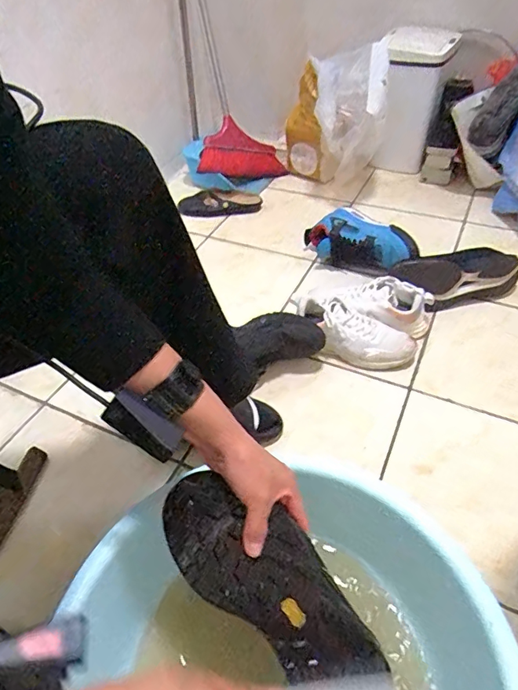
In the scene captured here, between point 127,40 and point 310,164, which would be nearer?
point 127,40

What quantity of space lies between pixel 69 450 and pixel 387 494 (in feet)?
1.799

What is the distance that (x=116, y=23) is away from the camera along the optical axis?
1185 millimetres

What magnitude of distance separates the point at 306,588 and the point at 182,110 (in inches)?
51.46

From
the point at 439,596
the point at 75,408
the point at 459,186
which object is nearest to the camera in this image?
the point at 439,596

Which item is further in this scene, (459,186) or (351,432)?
(459,186)

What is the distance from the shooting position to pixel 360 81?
121.9cm

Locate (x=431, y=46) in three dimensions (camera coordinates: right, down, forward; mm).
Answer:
(443, -768, 1161)

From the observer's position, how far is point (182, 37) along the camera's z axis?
122.4cm

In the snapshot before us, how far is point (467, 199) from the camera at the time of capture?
4.266 ft

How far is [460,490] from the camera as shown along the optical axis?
704mm

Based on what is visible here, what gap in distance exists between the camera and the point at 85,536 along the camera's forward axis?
710 mm

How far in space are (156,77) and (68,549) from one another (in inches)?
47.39

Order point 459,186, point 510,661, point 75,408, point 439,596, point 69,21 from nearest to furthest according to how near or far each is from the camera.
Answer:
1. point 510,661
2. point 439,596
3. point 75,408
4. point 69,21
5. point 459,186

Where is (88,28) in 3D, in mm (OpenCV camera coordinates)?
(-444, -826, 1180)

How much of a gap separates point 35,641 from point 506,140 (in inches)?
56.49

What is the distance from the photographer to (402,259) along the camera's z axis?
97.8 cm

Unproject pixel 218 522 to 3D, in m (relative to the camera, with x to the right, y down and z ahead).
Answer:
(-0.040, 0.179, 0.453)

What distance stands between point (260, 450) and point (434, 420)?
46.5 cm

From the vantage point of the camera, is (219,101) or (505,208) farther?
(219,101)

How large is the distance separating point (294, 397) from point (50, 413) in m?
0.459

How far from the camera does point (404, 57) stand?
1.235 m

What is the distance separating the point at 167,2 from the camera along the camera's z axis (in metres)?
1.174
